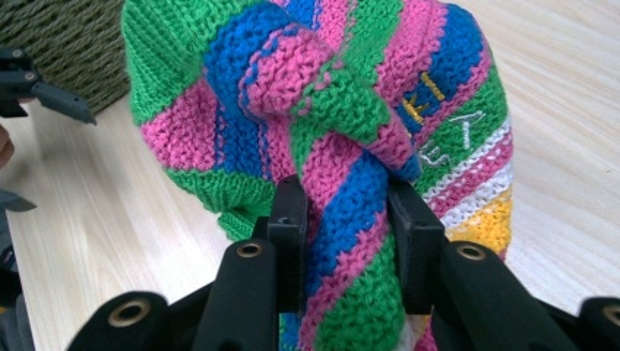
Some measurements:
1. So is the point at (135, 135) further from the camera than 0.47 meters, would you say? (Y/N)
N.
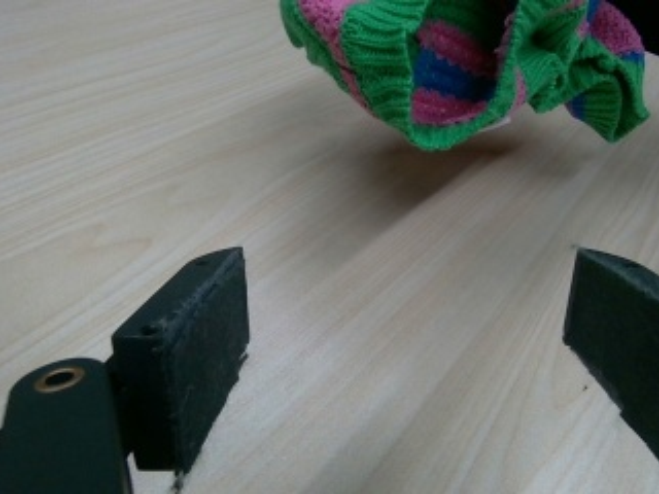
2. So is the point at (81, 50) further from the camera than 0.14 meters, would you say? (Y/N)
Y.
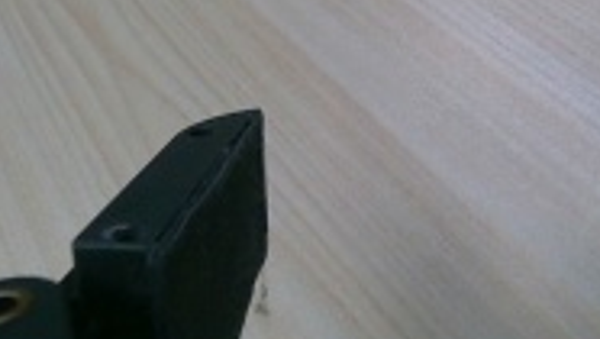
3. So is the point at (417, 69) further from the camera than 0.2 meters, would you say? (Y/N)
N.
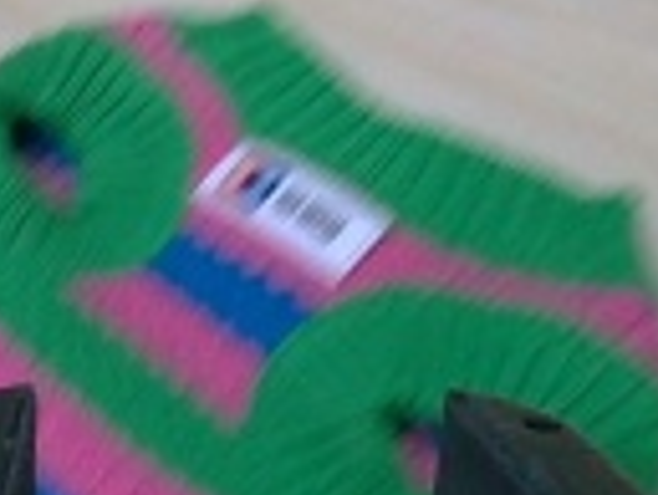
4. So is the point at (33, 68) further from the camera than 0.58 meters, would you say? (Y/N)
N.
